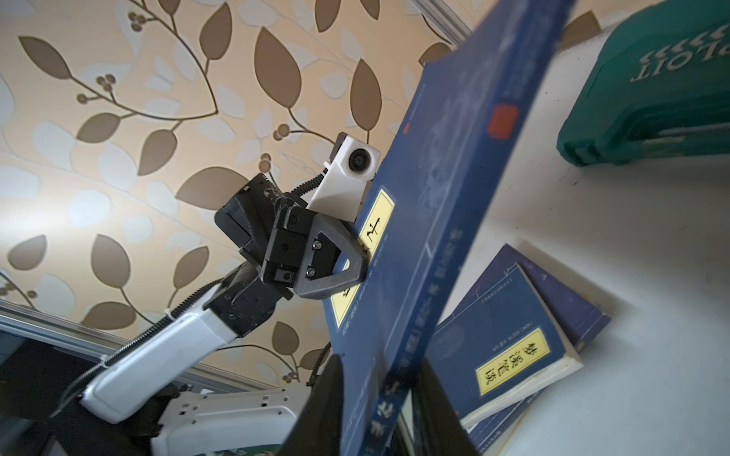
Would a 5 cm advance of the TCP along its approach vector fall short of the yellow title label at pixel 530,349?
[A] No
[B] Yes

B

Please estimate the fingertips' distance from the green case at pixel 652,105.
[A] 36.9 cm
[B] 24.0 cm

A

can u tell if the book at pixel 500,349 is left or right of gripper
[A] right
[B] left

A

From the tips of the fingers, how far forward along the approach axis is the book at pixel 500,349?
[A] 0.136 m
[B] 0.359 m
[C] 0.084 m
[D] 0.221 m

A

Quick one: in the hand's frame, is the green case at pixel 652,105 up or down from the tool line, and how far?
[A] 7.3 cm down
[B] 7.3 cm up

B

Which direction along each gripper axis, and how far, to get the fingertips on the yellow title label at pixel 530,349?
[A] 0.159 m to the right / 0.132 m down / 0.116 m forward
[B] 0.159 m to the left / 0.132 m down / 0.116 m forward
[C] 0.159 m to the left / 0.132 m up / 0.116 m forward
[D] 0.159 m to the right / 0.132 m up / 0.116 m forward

A

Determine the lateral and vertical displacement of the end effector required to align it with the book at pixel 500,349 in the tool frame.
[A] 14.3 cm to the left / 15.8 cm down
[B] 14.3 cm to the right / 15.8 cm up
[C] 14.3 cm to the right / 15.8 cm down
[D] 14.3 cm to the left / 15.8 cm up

C

